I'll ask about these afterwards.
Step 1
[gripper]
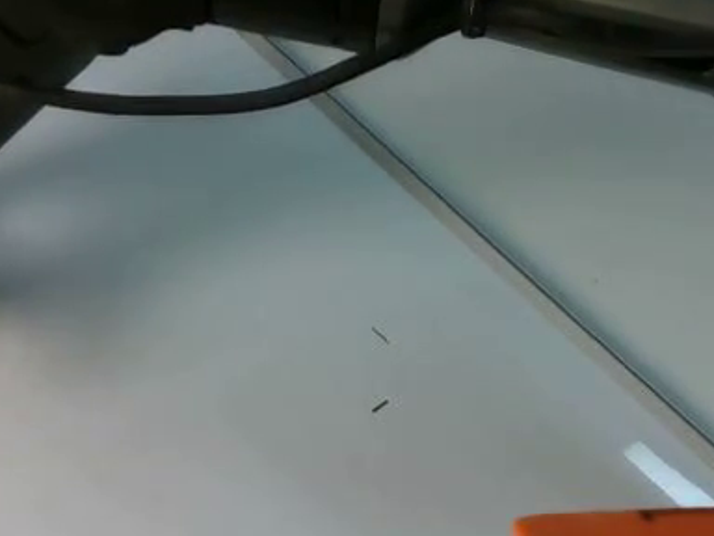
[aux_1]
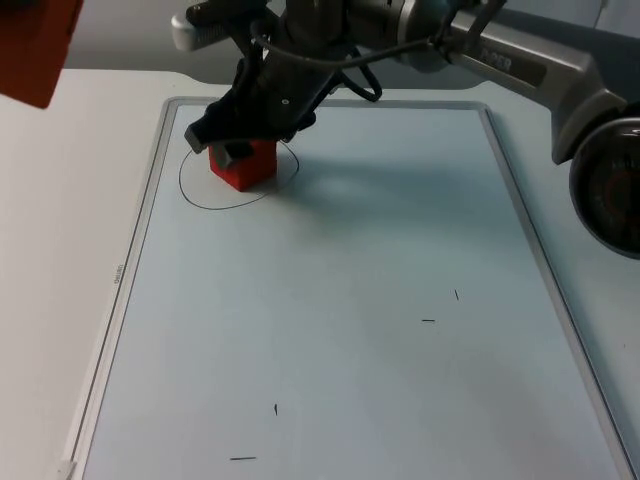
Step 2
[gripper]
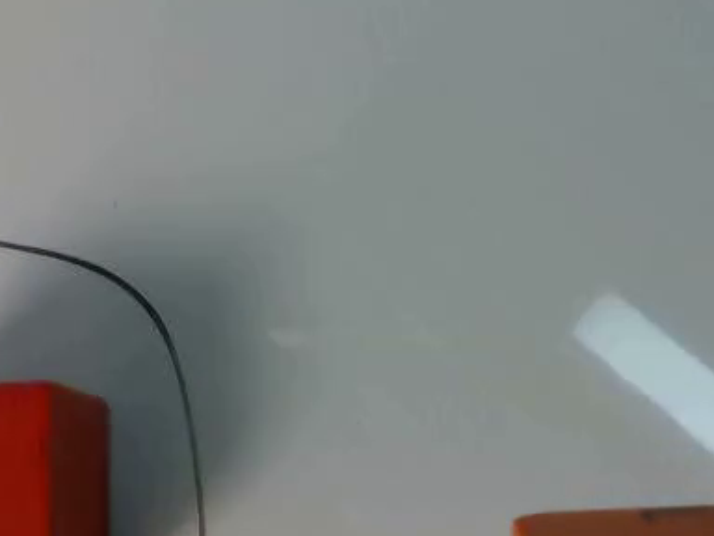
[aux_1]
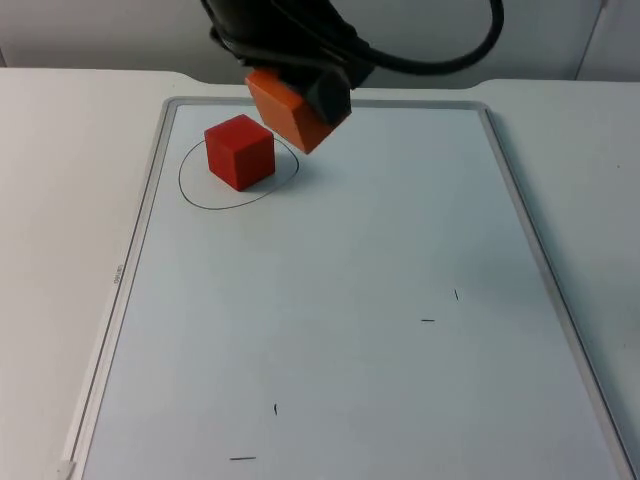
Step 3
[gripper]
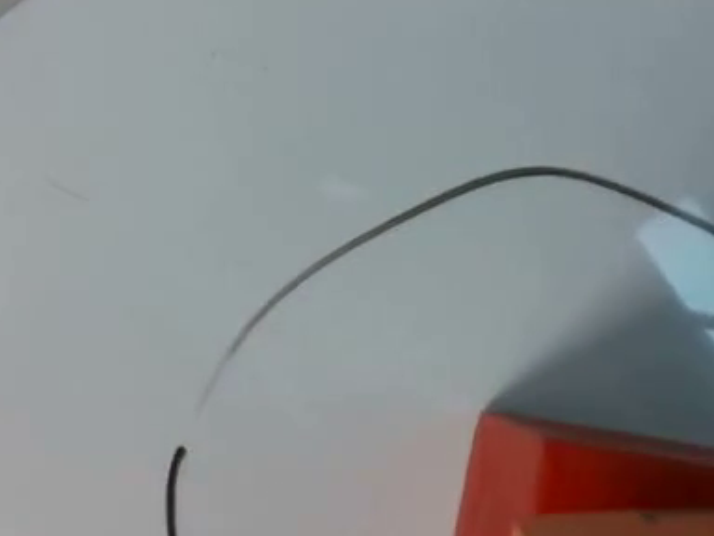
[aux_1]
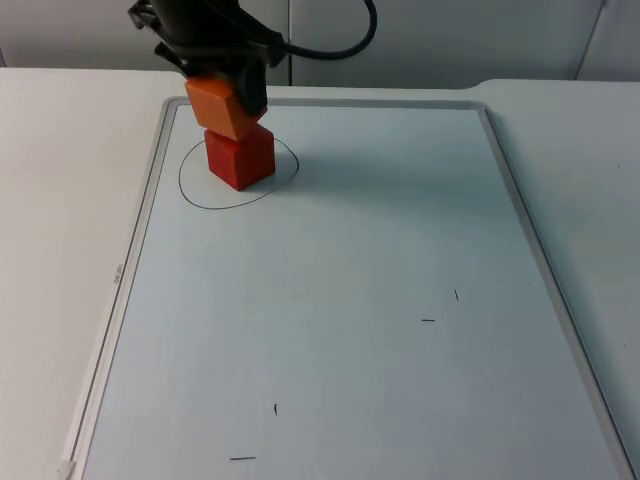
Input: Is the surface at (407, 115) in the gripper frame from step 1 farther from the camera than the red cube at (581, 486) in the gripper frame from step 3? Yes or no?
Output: yes
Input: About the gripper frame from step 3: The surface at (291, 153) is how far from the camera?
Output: 20.9 cm
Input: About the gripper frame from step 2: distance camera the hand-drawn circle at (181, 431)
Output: 28.6 cm
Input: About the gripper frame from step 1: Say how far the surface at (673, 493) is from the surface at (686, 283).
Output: 13.9 cm
